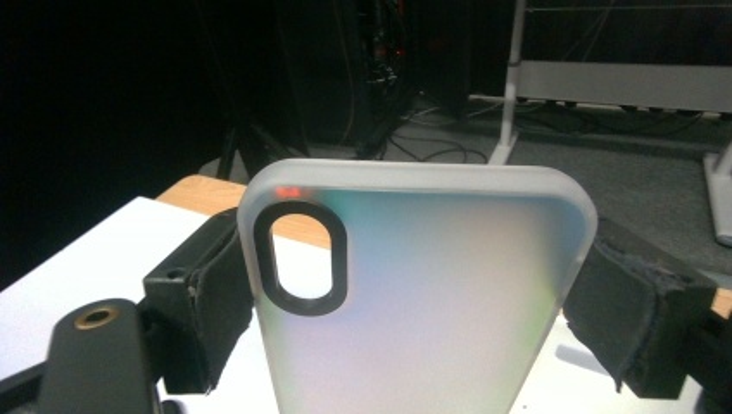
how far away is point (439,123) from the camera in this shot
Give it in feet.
6.4
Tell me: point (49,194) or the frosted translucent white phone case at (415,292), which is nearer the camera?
frosted translucent white phone case at (415,292)
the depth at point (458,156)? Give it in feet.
5.6
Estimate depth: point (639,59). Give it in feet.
4.6
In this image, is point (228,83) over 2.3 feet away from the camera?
yes
